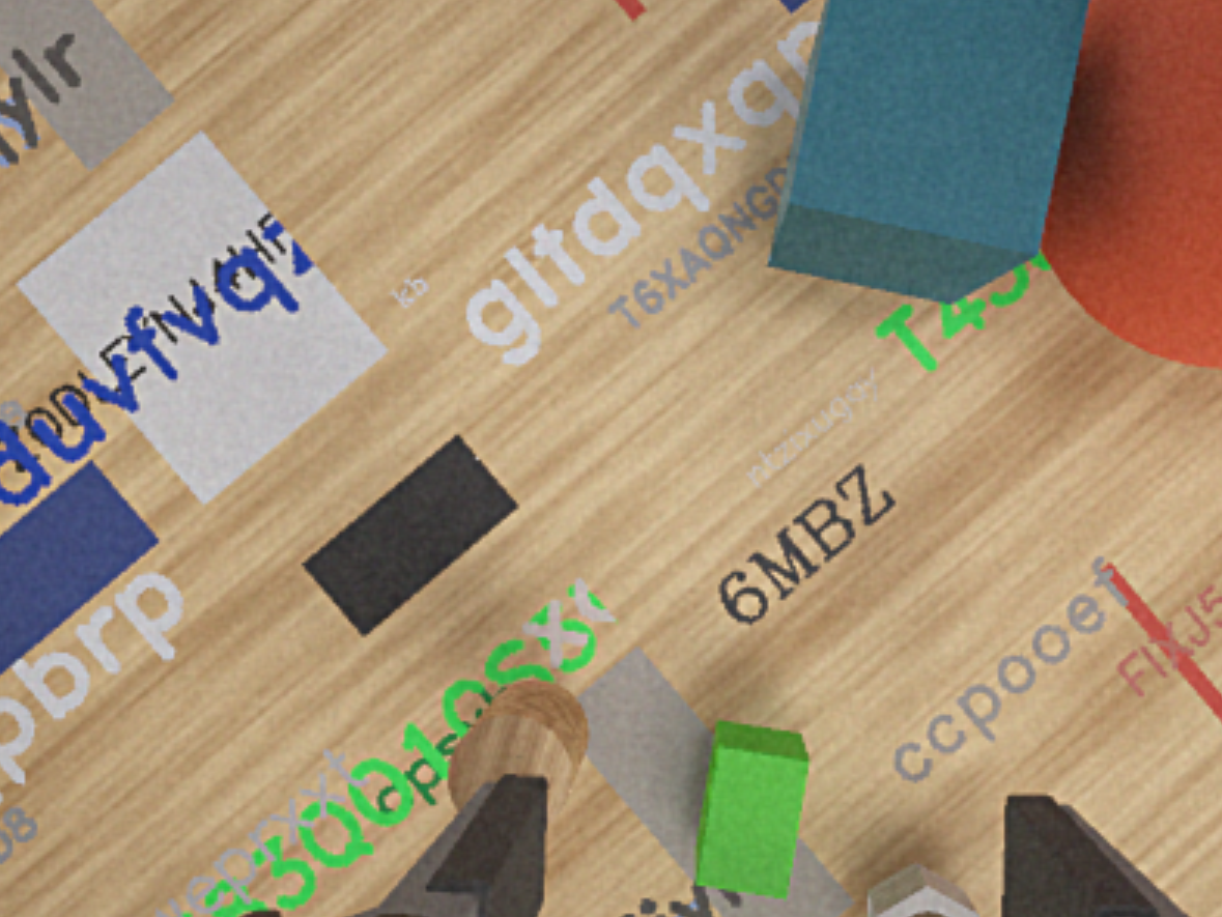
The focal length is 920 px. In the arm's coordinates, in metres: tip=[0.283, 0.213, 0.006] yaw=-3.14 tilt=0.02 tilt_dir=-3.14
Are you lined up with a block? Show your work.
Block: pixel (750, 809)
Going straight down, the gripper lands at: (768, 814)
Error right in the picture ≈ -0.003 m
Error up in the picture ≈ 0.001 m
Picture right, in the arm's axes = (cos(yaw), sin(yaw)) = (cos(-3.14), sin(-3.14)) = (-1.000, -0.002)
Picture up, in the arm's axes = (-sin(yaw), cos(yaw)) = (0.002, -1.000)
Move = error right × picture right + error up × picture up = -0.003 × (-1.000, -0.002) + 0.001 × (0.002, -1.000) = (0.003, -0.001) m
New position = tip + move = (0.283, 0.213) + (0.003, -0.001) = (0.286, 0.212) m
Length of the move = √(0.003² + (-0.001)²) = 0.003 m
Lined up (within 0.02 m)? 0.003 < 0.02, so yes
